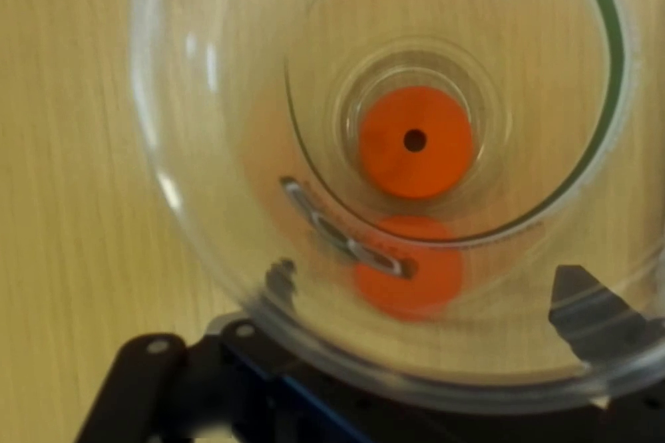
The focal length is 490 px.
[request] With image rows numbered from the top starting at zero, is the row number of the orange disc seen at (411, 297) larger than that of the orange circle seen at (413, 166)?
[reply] yes
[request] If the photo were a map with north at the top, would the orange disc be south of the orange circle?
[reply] yes
